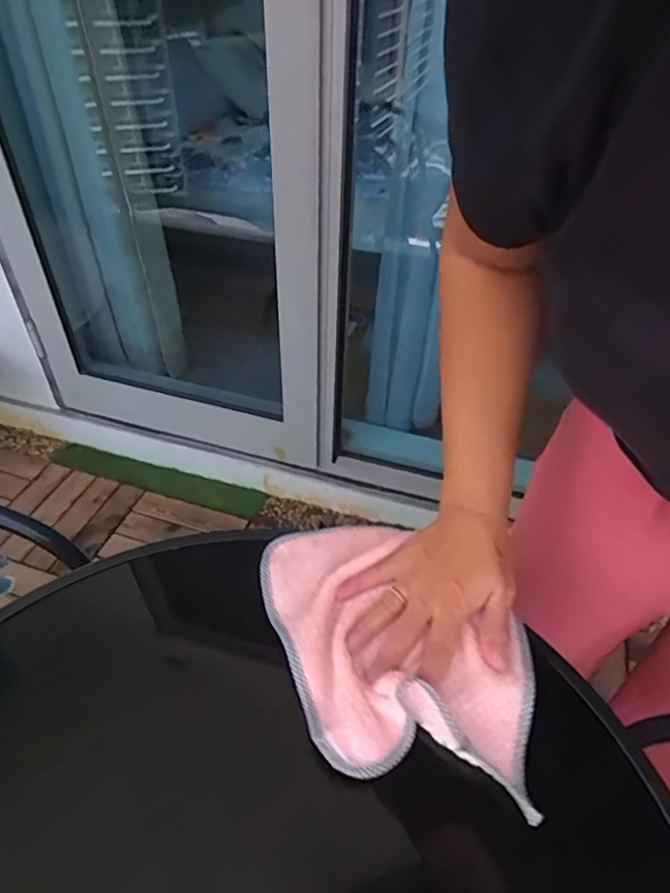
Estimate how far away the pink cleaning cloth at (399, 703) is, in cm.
44.2
